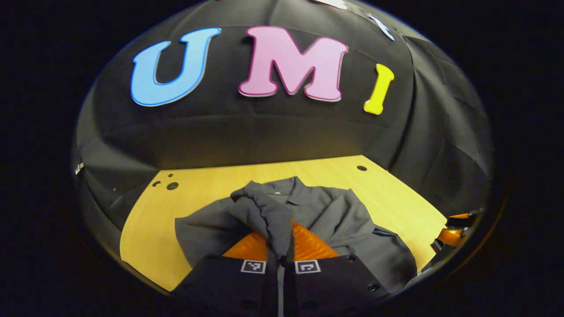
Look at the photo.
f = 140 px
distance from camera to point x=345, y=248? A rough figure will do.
approximately 23cm
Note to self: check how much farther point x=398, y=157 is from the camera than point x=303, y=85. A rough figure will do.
approximately 22cm
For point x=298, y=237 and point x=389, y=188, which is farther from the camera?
point x=389, y=188
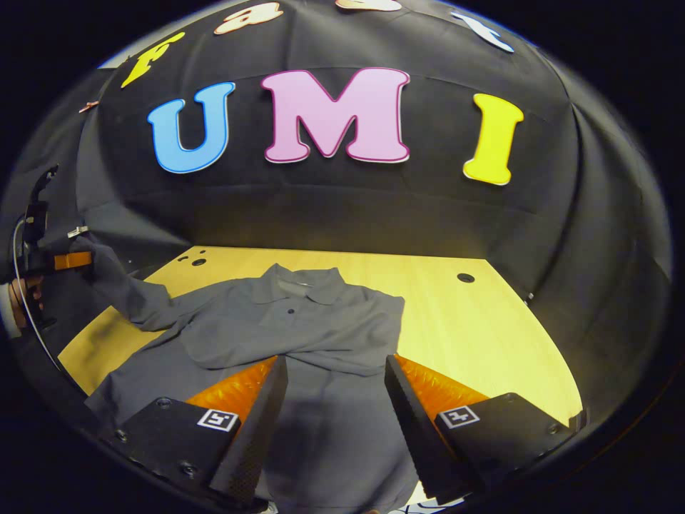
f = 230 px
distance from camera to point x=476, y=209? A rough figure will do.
approximately 59cm
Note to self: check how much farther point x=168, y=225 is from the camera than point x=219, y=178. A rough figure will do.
approximately 11cm
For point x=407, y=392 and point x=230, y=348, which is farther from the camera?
point x=230, y=348
